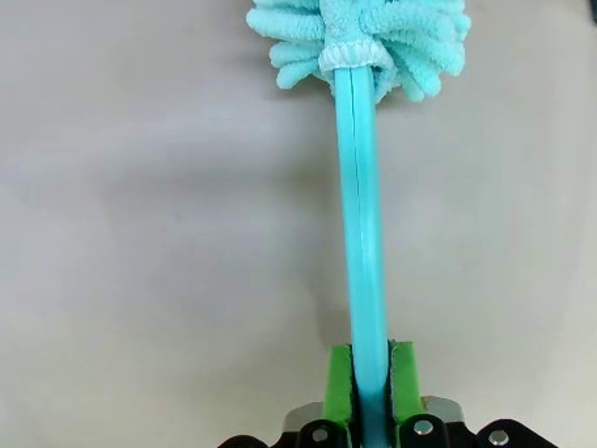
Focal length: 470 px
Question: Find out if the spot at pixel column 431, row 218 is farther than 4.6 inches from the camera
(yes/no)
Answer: yes

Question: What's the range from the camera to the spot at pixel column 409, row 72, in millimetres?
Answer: about 135 millimetres

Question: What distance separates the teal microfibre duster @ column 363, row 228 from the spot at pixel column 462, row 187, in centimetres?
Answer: about 9.1 centimetres

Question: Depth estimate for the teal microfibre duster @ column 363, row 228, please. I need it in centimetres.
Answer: about 12.1 centimetres

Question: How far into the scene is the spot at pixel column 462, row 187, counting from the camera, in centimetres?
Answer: about 19.3 centimetres

